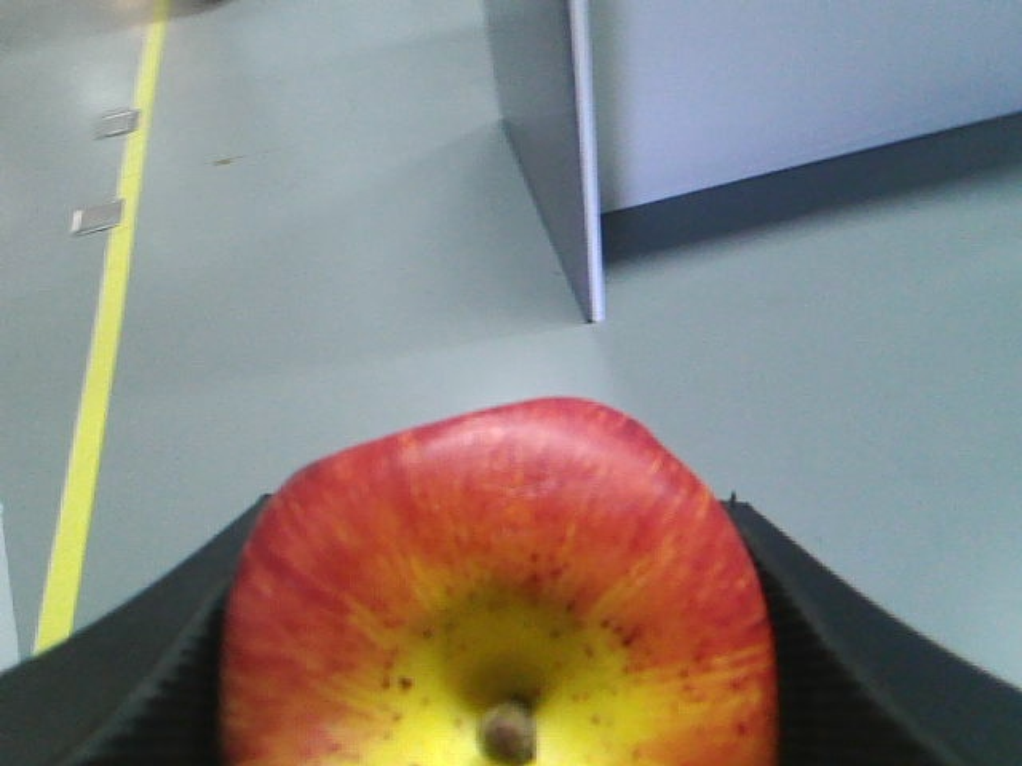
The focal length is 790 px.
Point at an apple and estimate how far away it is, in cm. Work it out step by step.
Location: (508, 586)
Opposite edges: (235, 582), (757, 582)
Apparent span = 757 - 235 = 522 px
Real span ~ 6.2 cm
Depth = focal length * real span / apparent span = 790 * 6.2 / 522 = 9.4 cm
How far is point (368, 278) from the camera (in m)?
1.718
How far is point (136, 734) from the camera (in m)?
0.074
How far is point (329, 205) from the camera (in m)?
1.917
